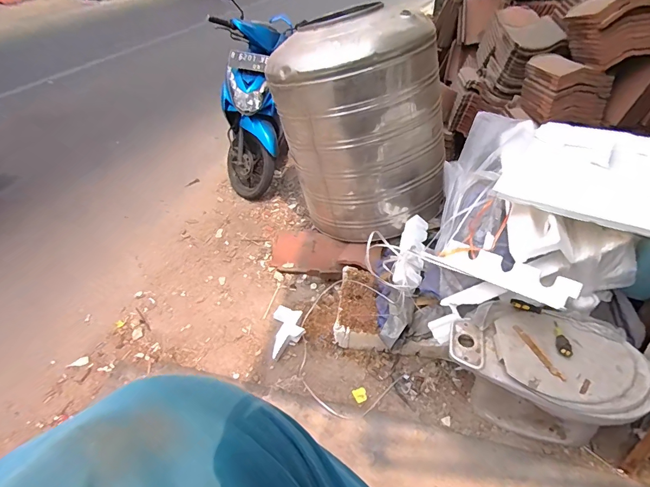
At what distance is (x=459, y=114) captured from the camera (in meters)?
2.49

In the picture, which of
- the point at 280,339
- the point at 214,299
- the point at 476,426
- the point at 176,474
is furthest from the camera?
the point at 214,299

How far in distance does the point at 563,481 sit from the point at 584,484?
7.0 cm

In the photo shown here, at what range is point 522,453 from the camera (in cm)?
135.1

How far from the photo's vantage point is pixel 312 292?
79.04 inches

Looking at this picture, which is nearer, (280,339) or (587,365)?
(587,365)

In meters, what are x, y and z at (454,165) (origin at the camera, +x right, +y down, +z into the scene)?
(0.597, -0.359, 1.742)

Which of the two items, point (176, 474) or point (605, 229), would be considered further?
point (605, 229)

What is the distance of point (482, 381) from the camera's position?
4.871 feet

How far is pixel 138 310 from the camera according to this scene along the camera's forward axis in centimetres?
197.6

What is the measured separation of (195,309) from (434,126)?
59.17 inches

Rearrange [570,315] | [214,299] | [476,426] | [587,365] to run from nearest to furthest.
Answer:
[587,365]
[570,315]
[476,426]
[214,299]

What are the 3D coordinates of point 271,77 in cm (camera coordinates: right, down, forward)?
(-24.7, -76.7, 174.1)

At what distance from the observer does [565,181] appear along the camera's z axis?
1.38 m

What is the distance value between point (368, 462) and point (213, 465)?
136.9 centimetres

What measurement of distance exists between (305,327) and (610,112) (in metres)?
1.85

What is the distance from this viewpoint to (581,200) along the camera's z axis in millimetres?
1245

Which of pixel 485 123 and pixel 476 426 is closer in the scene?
pixel 476 426

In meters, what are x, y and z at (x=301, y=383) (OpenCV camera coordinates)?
(-0.099, 0.604, 1.619)

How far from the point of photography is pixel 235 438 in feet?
0.55

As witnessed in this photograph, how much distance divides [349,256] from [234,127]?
119.5 cm

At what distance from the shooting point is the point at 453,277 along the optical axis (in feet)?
4.75

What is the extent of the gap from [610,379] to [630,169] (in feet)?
2.39
